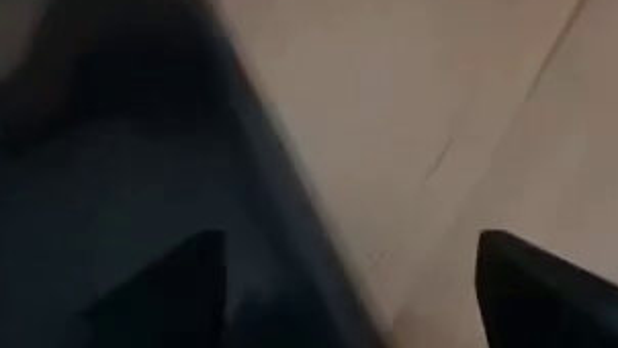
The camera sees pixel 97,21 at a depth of 9.2 in.
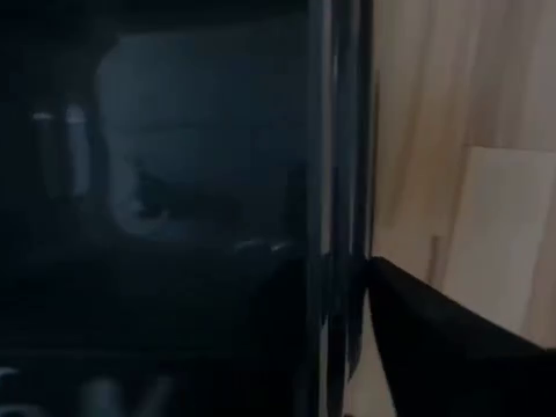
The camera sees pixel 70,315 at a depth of 7.6 in.
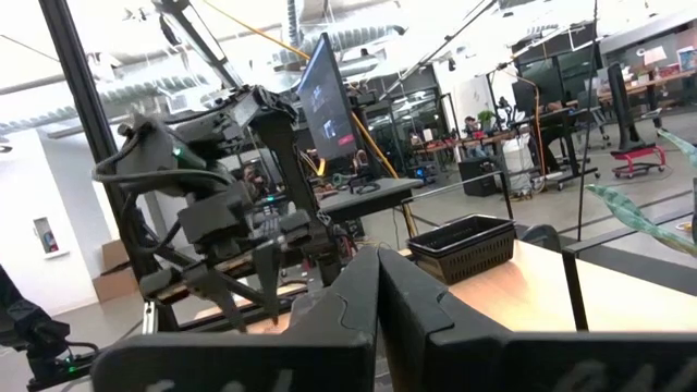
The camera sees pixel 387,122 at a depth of 187.1 in.
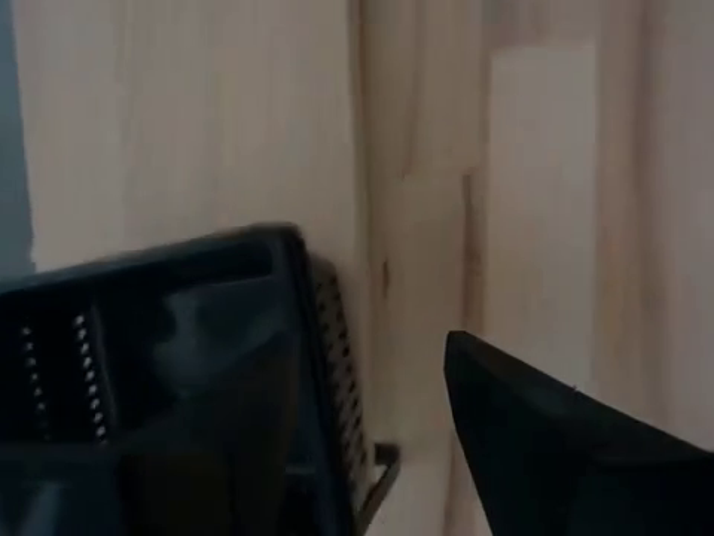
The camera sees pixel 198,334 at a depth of 8.3 in.
